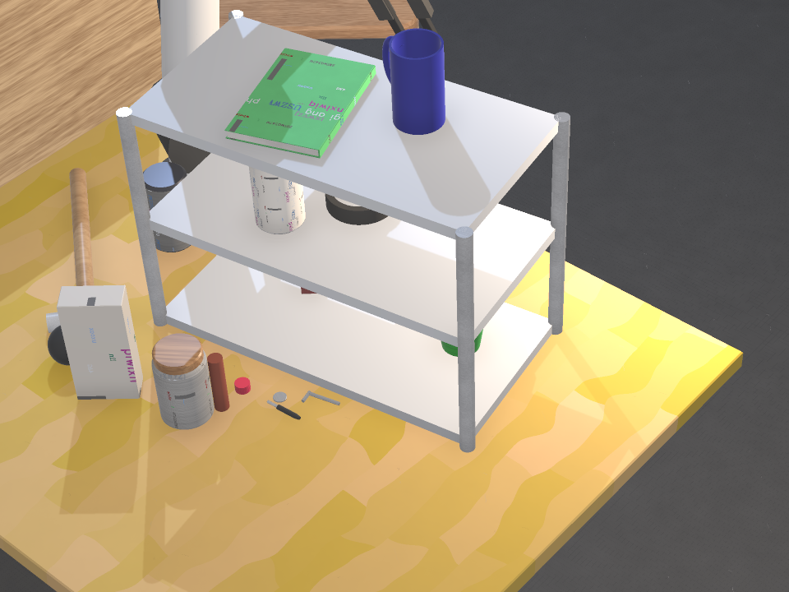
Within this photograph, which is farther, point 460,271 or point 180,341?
point 180,341

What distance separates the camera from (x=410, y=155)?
83.14 inches

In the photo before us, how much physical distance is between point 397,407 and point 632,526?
0.848m

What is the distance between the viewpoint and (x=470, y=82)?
12.956 ft

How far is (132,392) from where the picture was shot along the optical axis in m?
2.327

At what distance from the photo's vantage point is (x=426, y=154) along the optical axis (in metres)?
2.113

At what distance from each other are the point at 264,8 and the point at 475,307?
54.33 inches

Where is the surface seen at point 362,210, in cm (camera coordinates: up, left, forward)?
(11.1, 4.2, 227.3)

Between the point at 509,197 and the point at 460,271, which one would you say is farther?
the point at 509,197

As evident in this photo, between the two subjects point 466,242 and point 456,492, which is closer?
point 466,242

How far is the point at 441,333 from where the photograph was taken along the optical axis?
7.010 ft

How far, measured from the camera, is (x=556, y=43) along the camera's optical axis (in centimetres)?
405.0

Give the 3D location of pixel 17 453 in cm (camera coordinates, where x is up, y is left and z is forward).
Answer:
(-20.4, 48.8, 227.1)

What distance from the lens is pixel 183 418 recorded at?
2268mm

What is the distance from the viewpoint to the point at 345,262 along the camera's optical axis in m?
2.234

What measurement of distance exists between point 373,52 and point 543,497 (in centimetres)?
205.3

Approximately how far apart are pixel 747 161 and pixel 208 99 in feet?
5.857

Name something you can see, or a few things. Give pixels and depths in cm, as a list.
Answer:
- cap (242,386): 232.8 cm
- plug (285,410): 229.9 cm
